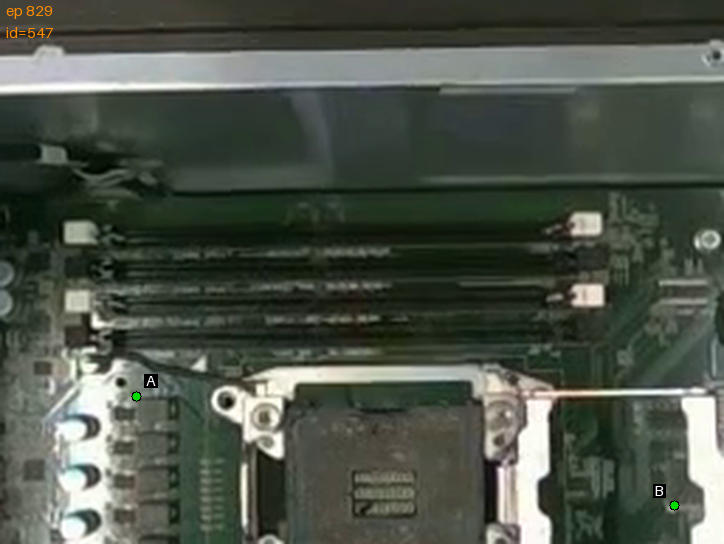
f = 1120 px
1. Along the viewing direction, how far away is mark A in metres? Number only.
0.335
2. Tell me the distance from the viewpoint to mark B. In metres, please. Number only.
0.332
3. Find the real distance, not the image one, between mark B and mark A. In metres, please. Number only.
0.164
